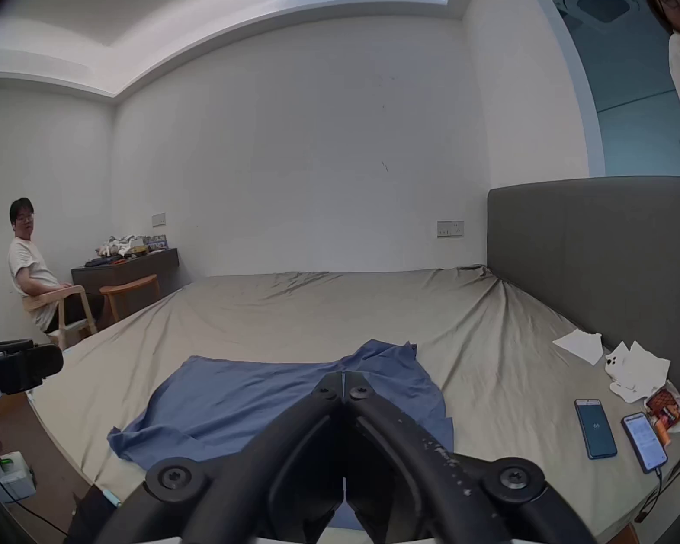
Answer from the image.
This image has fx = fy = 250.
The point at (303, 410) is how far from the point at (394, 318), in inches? 32.5 inches
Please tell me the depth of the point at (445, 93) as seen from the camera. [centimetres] 119.1 centimetres
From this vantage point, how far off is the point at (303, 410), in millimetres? 76 millimetres
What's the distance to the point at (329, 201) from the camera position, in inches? 57.5 inches
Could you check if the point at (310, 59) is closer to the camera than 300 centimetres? yes
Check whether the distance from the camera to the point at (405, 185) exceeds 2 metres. no
